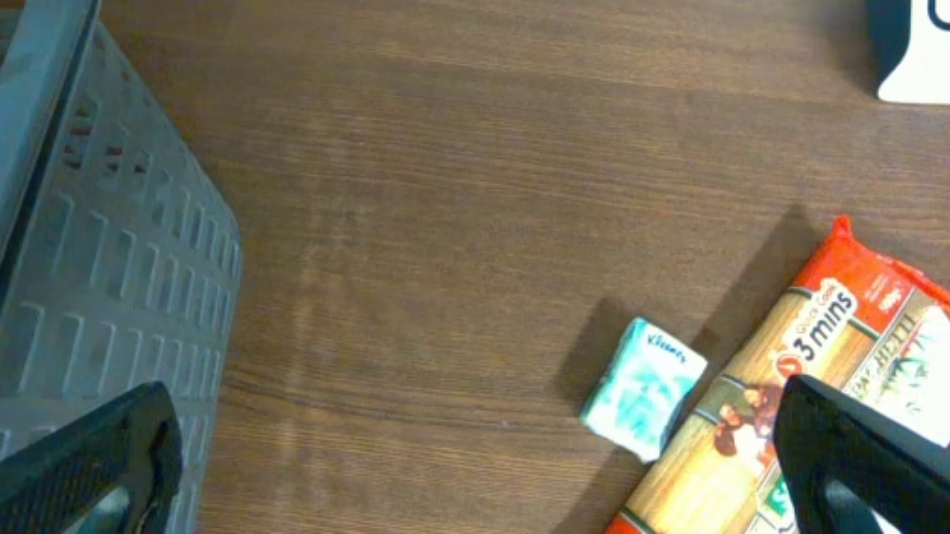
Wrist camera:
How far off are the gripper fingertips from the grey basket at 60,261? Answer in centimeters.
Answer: It measures 16.5 centimeters.
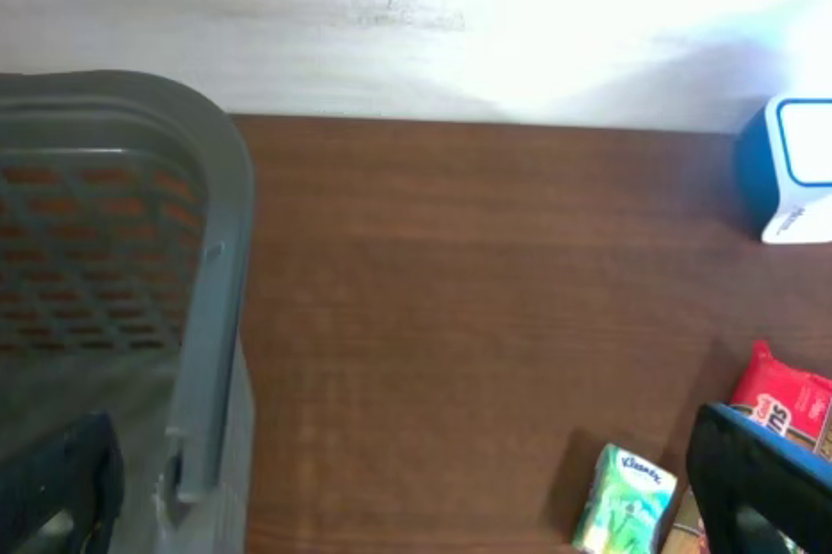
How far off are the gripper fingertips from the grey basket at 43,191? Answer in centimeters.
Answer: It measures 26.1 centimeters.
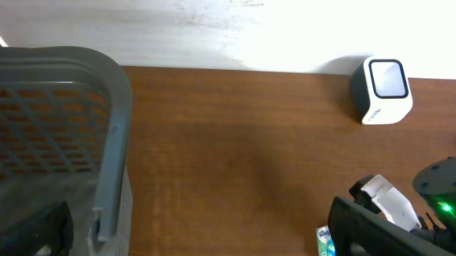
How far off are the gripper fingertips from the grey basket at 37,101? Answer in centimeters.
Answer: It measures 26.1 centimeters.
